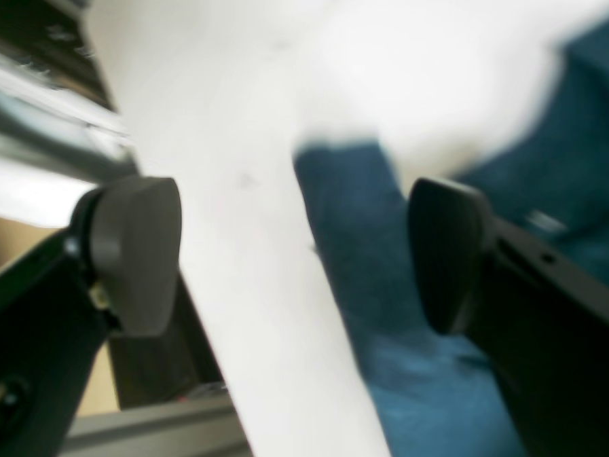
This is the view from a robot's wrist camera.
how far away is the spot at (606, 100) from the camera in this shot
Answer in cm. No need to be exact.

19 cm

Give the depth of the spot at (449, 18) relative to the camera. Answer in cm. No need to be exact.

26 cm

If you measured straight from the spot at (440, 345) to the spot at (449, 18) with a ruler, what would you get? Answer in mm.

215 mm

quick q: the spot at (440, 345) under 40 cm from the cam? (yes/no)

Yes

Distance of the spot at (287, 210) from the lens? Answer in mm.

288 mm

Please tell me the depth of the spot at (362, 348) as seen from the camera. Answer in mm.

230 mm

